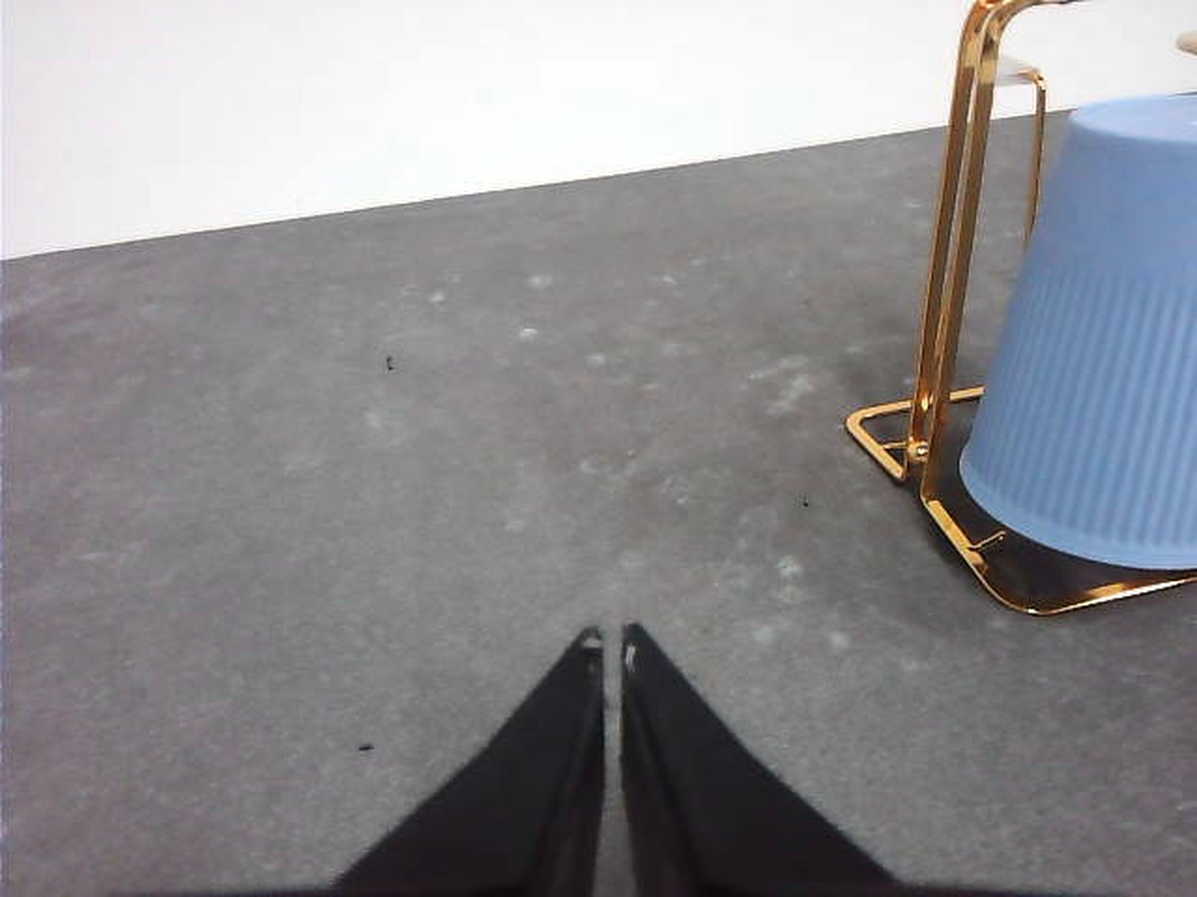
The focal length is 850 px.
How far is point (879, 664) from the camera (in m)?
0.263
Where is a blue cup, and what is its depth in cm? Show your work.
Pixel: (1078, 456)
Endpoints: (1078, 111), (1078, 554)
Apparent size = 554 - 111 = 443 px
Physical size ≈ 11.6 cm
Depth = focal length * physical size / apparent size = 850 * 11.6 / 443 = 22.3 cm
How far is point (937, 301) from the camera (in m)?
0.289
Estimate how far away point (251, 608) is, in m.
0.304
